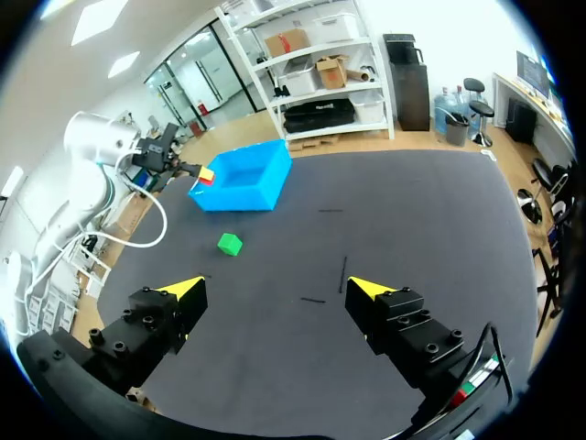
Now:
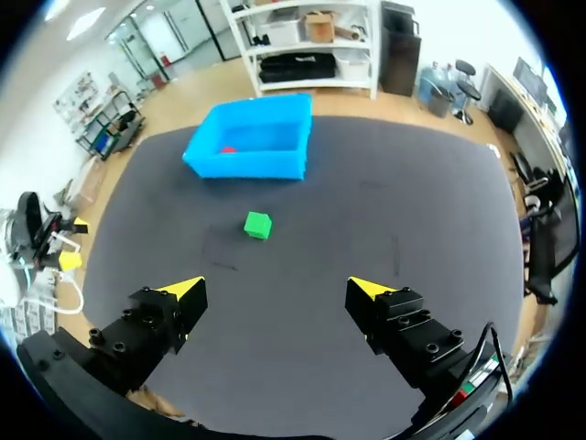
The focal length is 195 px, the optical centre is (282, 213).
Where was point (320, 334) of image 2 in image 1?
[259, 338]
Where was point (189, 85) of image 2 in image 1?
[224, 134]
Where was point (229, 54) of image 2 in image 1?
[259, 106]
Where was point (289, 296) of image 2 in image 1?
[241, 301]
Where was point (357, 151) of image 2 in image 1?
[325, 182]
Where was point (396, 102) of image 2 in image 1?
[414, 139]
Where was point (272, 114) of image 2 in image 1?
[260, 158]
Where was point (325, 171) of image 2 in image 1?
[292, 202]
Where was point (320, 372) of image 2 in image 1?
[253, 376]
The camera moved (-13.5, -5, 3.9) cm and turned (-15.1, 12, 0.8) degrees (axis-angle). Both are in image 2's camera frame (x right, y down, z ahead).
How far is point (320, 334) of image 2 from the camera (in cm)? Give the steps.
Match in image 1: (259, 338)
Lens distortion: too large to triangulate
Estimated depth: about 22.2 cm
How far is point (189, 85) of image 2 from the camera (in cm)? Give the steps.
Match in image 1: (224, 134)
Lens distortion: too large to triangulate
Estimated depth: about 233.6 cm
